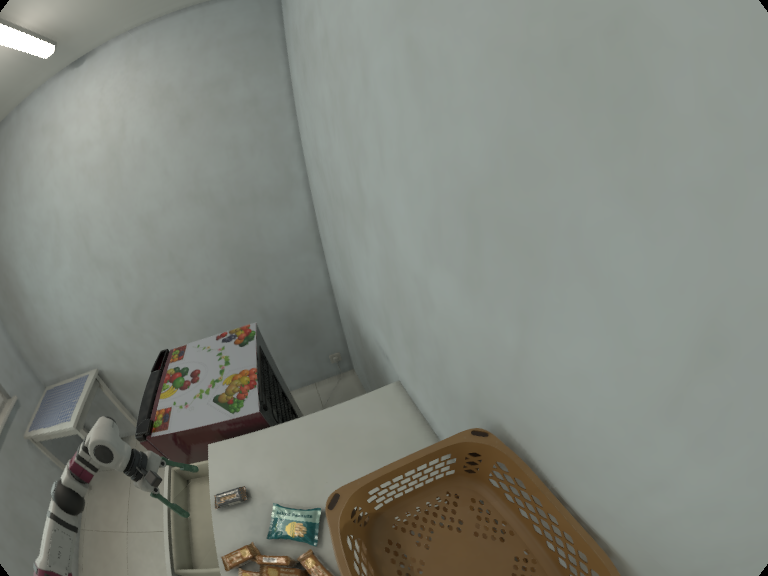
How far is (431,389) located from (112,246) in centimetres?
177.5

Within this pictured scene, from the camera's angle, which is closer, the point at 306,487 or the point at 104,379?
the point at 306,487

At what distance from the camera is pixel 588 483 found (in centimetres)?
22.4

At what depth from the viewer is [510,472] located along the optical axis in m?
0.336

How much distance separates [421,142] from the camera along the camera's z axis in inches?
14.58

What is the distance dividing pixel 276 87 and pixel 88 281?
1.591m

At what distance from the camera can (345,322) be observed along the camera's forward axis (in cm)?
174.3

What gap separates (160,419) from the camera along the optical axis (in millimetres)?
741

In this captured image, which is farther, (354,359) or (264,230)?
(354,359)

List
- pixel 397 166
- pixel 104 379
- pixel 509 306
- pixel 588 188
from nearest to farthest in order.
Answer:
pixel 588 188 → pixel 509 306 → pixel 397 166 → pixel 104 379

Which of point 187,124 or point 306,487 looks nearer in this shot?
point 306,487

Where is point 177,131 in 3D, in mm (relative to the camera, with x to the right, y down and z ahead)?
(-1048, -794, 1024)

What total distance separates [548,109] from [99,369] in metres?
2.565

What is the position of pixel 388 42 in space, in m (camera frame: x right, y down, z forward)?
(0.007, -0.386, 0.332)

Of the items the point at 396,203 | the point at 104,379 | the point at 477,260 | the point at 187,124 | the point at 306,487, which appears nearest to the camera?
the point at 477,260

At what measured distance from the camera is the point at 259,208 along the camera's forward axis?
4.603 ft

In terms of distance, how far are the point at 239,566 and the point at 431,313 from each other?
78.6 centimetres

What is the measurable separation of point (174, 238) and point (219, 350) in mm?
722

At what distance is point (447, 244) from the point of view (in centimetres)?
40.3

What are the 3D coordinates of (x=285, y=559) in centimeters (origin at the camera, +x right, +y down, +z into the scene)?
(-22.2, 61.2, 40.6)

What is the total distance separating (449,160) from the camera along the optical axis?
0.329m

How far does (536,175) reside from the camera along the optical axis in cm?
21.8

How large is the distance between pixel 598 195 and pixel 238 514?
3.131ft
